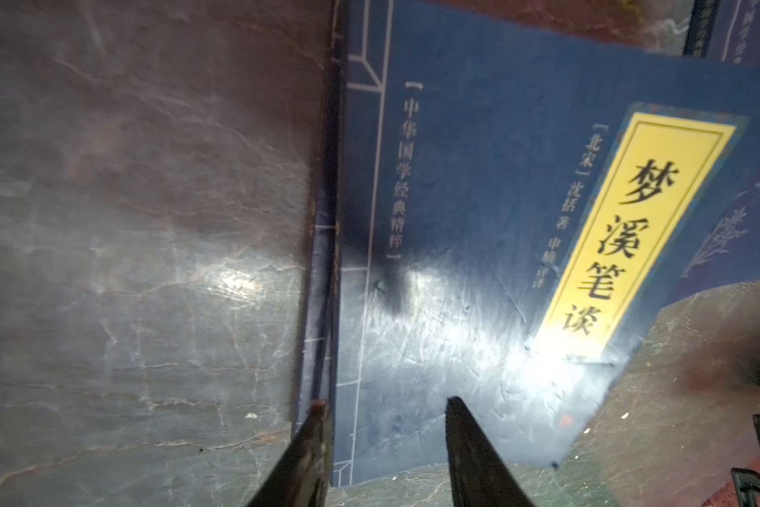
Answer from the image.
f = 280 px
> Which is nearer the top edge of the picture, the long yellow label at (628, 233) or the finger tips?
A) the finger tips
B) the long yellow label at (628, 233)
B
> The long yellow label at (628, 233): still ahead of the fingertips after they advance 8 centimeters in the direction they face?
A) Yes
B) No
B
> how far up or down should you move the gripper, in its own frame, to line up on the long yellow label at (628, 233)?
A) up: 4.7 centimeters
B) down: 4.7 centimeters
A
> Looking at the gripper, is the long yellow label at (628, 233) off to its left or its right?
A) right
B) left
A
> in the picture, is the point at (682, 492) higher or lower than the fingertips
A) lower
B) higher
A
